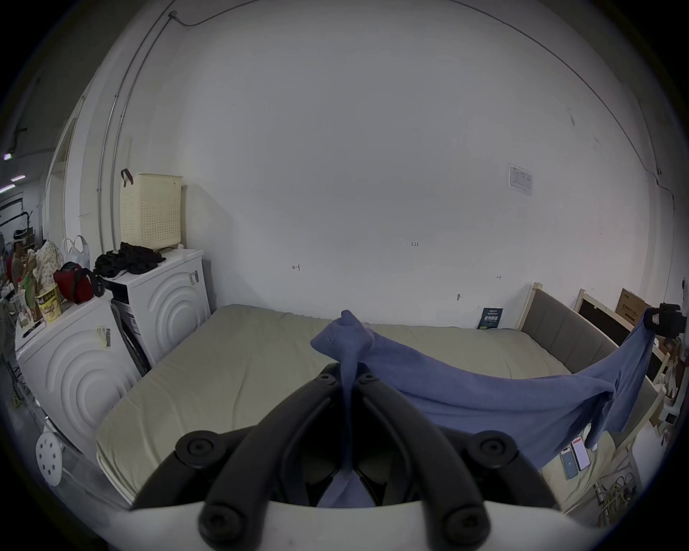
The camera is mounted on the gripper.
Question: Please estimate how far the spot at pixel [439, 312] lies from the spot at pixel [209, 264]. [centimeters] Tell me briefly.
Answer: Best guess: 154.1 cm.

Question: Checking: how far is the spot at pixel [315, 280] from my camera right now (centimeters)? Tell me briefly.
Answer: Somewhere near 116.3 cm.

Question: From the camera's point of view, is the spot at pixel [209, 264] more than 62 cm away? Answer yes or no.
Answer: Yes.

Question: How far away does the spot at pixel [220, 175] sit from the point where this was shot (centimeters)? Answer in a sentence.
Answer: I'd estimate 101.1 cm.

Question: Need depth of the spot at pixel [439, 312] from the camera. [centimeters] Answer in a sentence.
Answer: The camera is 116.1 cm from the spot at pixel [439, 312].

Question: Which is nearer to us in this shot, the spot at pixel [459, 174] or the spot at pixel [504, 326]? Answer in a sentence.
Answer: Pretty sure it's the spot at pixel [459, 174].

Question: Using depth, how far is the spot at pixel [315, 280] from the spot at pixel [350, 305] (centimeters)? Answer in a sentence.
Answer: I get 24.8 cm.

